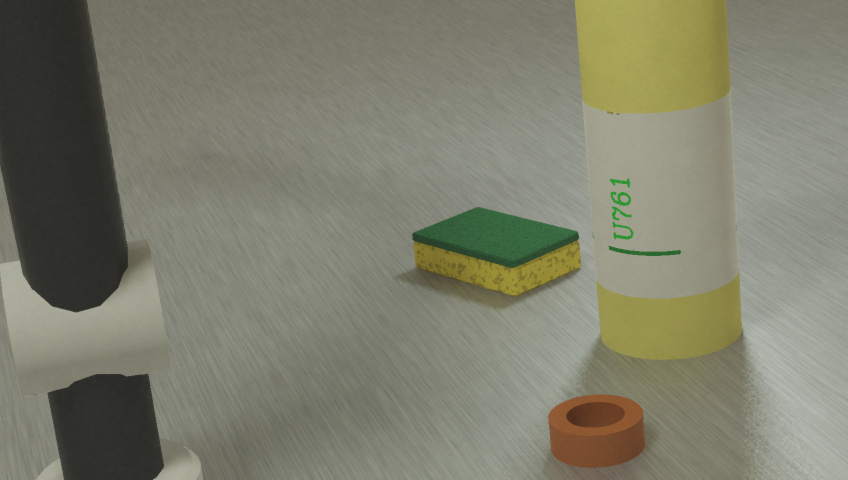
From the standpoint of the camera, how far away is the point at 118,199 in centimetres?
86.0

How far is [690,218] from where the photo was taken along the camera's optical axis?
1.041m

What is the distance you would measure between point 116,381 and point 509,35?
1.094 metres

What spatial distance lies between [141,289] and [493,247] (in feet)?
1.272

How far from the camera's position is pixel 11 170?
0.824 metres

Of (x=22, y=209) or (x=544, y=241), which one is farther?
(x=544, y=241)

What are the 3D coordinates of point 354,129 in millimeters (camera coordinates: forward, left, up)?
(1624, 64, 101)

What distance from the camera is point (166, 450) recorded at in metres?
0.943

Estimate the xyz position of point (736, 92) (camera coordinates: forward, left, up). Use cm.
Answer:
(160.7, -28.3, 13.4)

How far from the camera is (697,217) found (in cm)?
104.3

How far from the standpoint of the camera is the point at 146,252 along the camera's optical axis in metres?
0.882

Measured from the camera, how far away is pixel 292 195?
1456mm

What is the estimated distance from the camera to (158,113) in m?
1.753

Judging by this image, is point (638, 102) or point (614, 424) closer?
point (614, 424)

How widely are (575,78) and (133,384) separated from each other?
0.900 m

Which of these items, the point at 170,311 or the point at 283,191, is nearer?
the point at 170,311

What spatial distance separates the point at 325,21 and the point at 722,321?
1.087m
